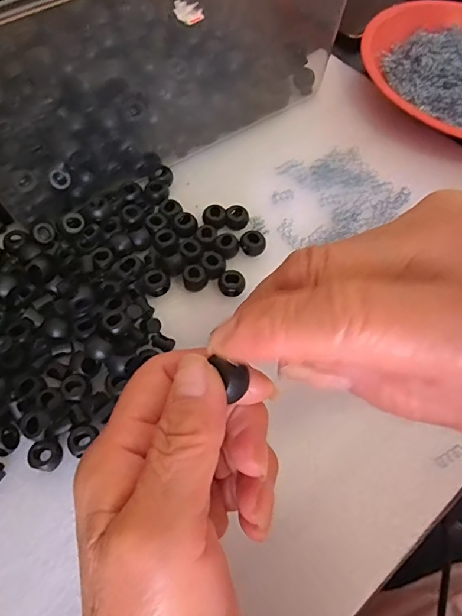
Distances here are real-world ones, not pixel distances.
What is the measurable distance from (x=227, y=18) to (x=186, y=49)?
0.065m

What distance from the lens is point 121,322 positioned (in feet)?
0.972

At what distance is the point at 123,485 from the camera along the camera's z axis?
0.143 meters

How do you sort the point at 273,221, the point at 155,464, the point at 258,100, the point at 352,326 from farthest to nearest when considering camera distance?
the point at 258,100
the point at 273,221
the point at 155,464
the point at 352,326

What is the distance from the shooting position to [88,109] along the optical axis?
33.4 centimetres

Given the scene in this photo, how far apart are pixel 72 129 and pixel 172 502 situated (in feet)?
0.946

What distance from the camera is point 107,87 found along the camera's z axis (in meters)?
0.337

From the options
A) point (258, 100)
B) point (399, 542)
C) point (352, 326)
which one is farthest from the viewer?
point (258, 100)

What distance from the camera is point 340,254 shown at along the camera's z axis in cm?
13.1

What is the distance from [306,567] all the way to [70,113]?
0.339 m

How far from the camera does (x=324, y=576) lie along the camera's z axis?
0.260 meters

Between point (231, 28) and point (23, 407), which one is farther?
point (231, 28)

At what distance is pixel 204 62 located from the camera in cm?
36.8

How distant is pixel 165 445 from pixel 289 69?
16.29 inches

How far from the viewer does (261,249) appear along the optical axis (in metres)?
0.346

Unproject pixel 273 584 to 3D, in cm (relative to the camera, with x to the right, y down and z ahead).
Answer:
(2.4, 15.4, 25.7)

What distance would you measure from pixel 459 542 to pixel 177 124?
1.639ft

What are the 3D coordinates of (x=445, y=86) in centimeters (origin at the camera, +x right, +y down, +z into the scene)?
(20.4, -21.2, 43.9)

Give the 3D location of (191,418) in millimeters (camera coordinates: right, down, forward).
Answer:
(-13, 35, 148)

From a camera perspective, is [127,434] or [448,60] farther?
[448,60]

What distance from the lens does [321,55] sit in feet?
1.444

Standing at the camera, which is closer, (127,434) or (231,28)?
(127,434)

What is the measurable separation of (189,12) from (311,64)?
0.193 m
